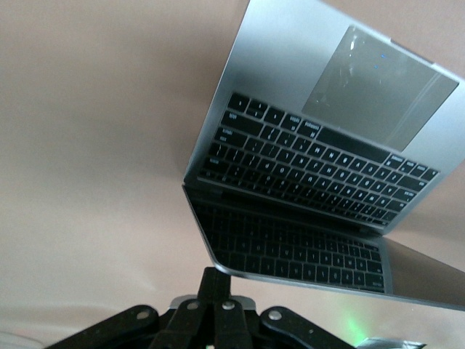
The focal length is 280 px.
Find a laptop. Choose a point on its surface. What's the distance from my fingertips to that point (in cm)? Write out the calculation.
Where the fingertips would meet: pixel (217, 284), depth ≈ 16.4 cm
Laptop: pixel (333, 127), depth ≈ 29.1 cm
Forward = object depth - fingertip depth = 29.1 - 16.4 = 12.7 cm
Right of the fingertips ≈ 11.2 cm
Down from the fingertips ≈ -11.4 cm
Straight-line distance = √(forward² + right² + down²) = √(12.7² + 11.2² + (-11.4)²) = 20.4 cm
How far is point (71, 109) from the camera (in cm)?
25.9
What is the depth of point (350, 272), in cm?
23.6
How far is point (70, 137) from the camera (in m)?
0.28
